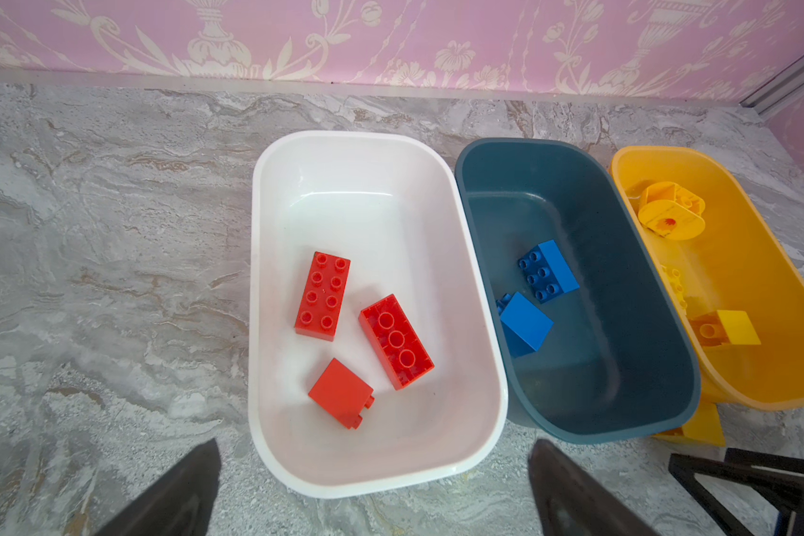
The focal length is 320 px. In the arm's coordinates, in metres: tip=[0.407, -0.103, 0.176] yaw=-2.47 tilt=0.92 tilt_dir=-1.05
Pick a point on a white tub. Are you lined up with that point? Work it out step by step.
White tub: pixel (355, 141)
Going straight down, the gripper lands at: (330, 446)
Offset right in the image ≈ 0.006 m
Offset up in the image ≈ 0.220 m
Image right, in the arm's axes = (cos(yaw), sin(yaw)) = (cos(-2.47), sin(-2.47)) = (-0.783, -0.622)
Image up, in the arm's axes = (-sin(yaw), cos(yaw)) = (0.622, -0.783)
Move = offset right * image right + offset up * image up = 0.006 * (-0.783, -0.622) + 0.220 * (0.622, -0.783) = (0.132, -0.176) m
Target = tip + move = (0.407, -0.103) + (0.132, -0.176) = (0.539, -0.279) m
Length of the move = sqrt(0.132^2 + (-0.176)^2) = 0.220 m
Lined up (within 0.02 m)? 0.220 >= 0.02, so no
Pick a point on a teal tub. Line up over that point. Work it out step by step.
Teal tub: pixel (613, 341)
Going straight down, the gripper lands at: (330, 446)
Offset right in the image ≈ 0.262 m
Offset up in the image ≈ 0.080 m
Image right, in the arm's axes = (cos(yaw), sin(yaw)) = (cos(-2.47), sin(-2.47)) = (-0.783, -0.622)
Image up, in the arm's axes = (-sin(yaw), cos(yaw)) = (0.622, -0.783)
Move = offset right * image right + offset up * image up = 0.262 * (-0.783, -0.622) + 0.080 * (0.622, -0.783) = (-0.155, -0.226) m
Target = tip + move = (0.407, -0.103) + (-0.155, -0.226) = (0.252, -0.329) m
Length of the move = sqrt((-0.155)^2 + (-0.226)^2) = 0.274 m
Lined up before moving (within 0.02 m)? 0.274 >= 0.02, so no
